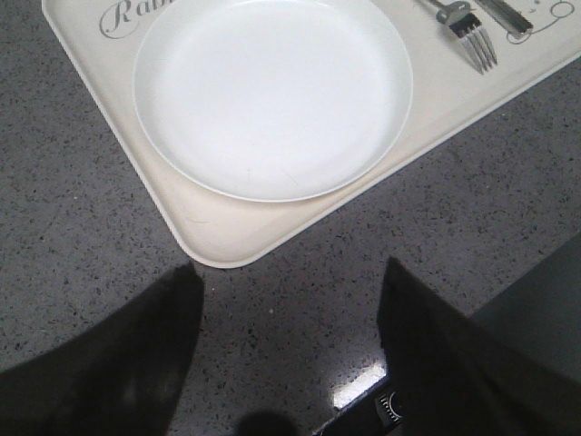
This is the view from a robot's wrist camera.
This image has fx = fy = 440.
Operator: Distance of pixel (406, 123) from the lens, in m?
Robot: 0.308 m.
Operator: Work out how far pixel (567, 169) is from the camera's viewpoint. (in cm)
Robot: 29.8 cm.
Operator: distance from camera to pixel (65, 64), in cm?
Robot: 32.2 cm.
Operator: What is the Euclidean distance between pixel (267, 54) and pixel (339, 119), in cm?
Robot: 7.4 cm.
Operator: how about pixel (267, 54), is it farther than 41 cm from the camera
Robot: Nope.
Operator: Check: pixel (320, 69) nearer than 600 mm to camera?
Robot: Yep.
